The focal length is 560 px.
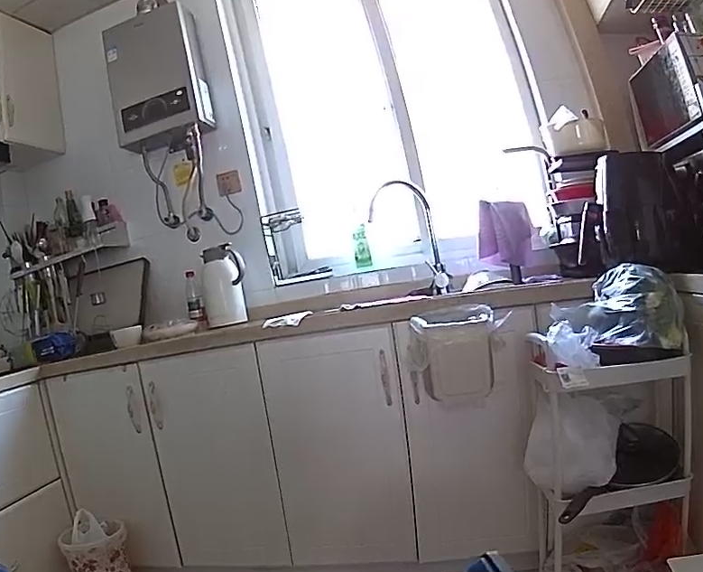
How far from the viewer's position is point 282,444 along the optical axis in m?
1.459

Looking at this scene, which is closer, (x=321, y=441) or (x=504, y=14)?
(x=321, y=441)

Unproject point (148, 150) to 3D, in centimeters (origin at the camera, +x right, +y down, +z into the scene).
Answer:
(-75.6, -55.4, 202.2)

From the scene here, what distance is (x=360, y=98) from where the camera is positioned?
2.063 m

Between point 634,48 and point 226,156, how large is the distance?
152.7 cm

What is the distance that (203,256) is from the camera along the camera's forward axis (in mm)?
1931

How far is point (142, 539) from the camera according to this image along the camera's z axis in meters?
1.527

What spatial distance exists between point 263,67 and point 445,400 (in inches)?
59.71

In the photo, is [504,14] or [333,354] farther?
[504,14]

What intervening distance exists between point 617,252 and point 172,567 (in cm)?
159.3

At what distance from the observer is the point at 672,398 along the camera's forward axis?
4.123 feet

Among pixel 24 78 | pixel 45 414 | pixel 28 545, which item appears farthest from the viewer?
pixel 24 78

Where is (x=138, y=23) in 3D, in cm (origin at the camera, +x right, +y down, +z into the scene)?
(-75.5, -107.0, 189.7)

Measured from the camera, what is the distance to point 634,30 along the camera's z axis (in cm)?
164.6

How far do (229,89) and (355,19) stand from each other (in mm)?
583

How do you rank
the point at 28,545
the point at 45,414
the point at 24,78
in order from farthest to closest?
the point at 24,78, the point at 45,414, the point at 28,545

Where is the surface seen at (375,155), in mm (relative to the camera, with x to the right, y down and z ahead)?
(103, -488, 2047)

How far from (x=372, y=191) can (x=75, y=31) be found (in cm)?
152.0

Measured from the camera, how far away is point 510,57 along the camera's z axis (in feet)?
6.360

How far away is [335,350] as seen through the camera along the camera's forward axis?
142.7cm

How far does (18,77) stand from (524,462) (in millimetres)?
2251

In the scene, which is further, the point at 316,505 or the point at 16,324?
the point at 16,324

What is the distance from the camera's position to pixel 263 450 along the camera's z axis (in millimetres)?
1467
